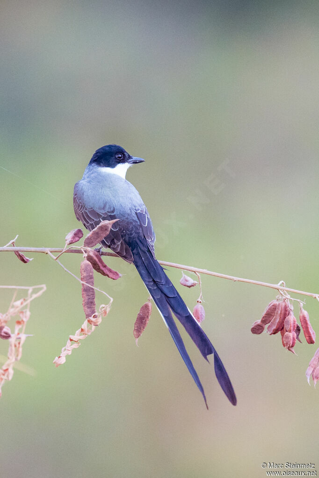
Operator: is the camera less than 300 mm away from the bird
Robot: no
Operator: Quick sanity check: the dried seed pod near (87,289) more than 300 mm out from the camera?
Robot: yes
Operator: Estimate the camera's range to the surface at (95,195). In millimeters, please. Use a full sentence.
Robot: The surface at (95,195) has a depth from the camera of 580 mm.
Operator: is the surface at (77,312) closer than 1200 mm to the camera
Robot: yes
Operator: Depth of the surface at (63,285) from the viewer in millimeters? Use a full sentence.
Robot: The surface at (63,285) appears at a camera distance of 779 mm.
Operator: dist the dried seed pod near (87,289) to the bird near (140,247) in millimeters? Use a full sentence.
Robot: A straight line from the dried seed pod near (87,289) to the bird near (140,247) would be 99 mm long.
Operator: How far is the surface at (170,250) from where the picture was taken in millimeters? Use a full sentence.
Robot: Looking through the camera, the surface at (170,250) is about 824 mm away.
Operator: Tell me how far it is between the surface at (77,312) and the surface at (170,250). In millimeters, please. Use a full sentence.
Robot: From the surface at (77,312) to the surface at (170,250) it is 140 mm.
